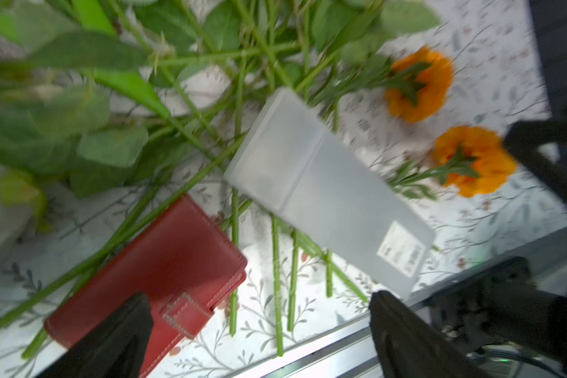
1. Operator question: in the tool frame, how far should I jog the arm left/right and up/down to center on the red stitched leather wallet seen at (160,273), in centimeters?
6.5 centimeters to the left, 3.7 centimeters down
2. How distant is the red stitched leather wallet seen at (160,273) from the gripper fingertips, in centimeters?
roughly 8.8 centimeters
